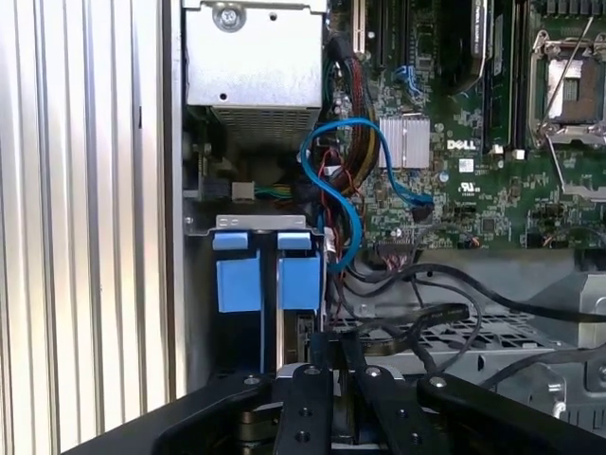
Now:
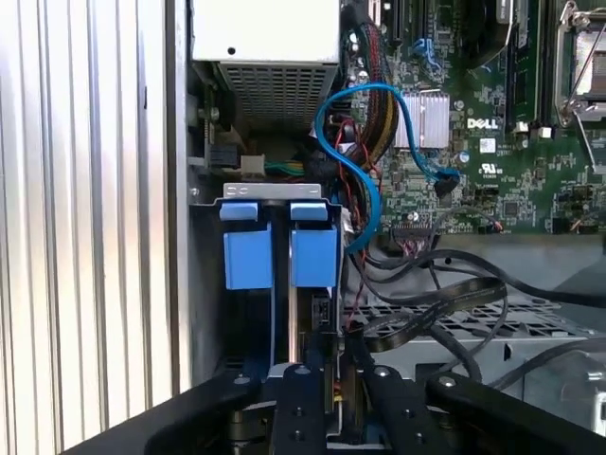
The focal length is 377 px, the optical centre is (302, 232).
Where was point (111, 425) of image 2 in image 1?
[107, 433]
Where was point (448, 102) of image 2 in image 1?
[429, 125]
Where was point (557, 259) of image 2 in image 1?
[531, 271]
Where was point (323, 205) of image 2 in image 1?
[307, 235]
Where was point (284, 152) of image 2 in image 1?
[273, 172]
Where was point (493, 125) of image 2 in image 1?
[471, 146]
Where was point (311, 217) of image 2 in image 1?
[297, 247]
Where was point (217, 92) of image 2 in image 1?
[209, 125]
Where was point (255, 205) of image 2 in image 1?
[245, 235]
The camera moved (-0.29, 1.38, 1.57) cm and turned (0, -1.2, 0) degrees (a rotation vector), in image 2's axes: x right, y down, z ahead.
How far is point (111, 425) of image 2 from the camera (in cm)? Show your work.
Same point in image 1: (107, 433)
Lens distortion: small
Corrected for the turn = (107, 433) rotated by (0, 1.2, 0) degrees = (117, 431)
Parallax in x = 117 - 111 = 6 px, too small to triangulate
Estimated depth ≈ 32.2 cm
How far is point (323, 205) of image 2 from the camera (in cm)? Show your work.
Same point in image 1: (307, 235)
Lens distortion: small
Corrected for the turn = (307, 235) rotated by (0, 1.2, 0) degrees = (315, 235)
Parallax in y = 235 - 205 = 30 px
Pixels from centre = 235 - 232 = 3 px
Depth = (focal length * move down - pixels from centre * move ahead) / parallax = (377 * 1.38 - 3 * 1.57) / 30 = (520.26 - 4.71) / 30 = 515.55 / 30 = 17.2 cm
